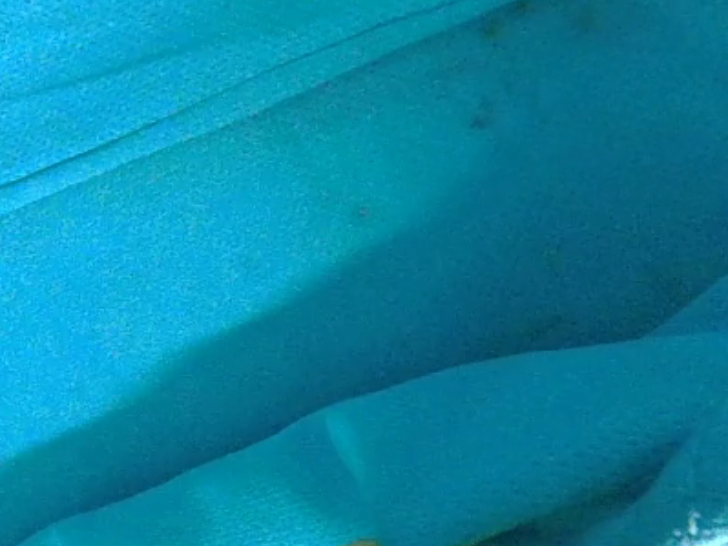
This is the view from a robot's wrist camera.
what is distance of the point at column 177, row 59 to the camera The camera is 13.1 centimeters from the point at column 177, row 59.
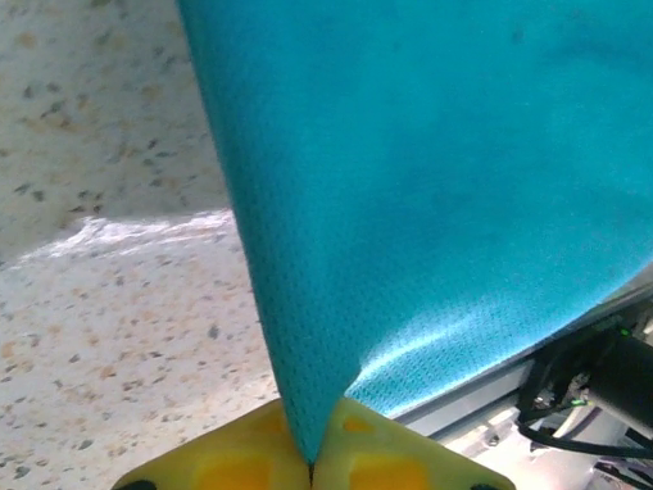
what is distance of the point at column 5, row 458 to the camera The camera is 12.5 centimeters from the point at column 5, row 458.
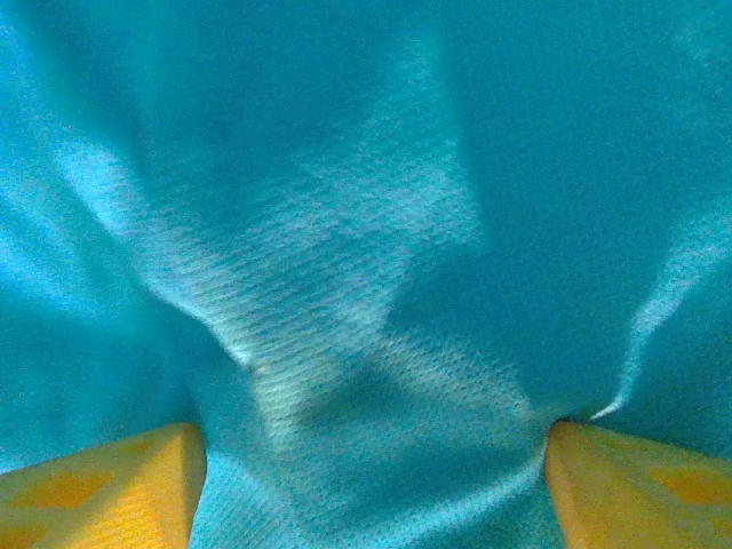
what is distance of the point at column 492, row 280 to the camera The camera is 8.4 centimeters from the point at column 492, row 280.
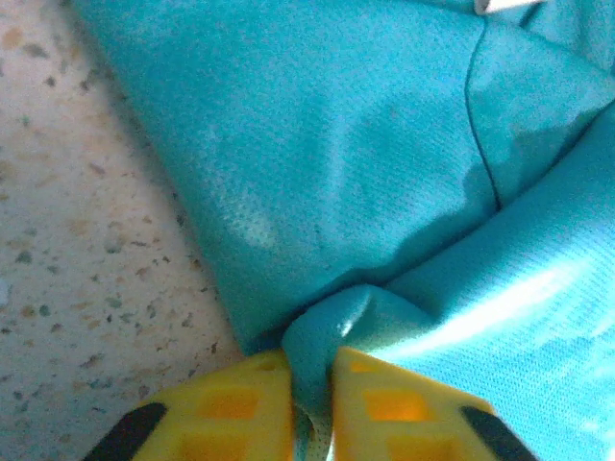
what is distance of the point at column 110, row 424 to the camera The camera is 7.7 centimeters from the point at column 110, row 424.
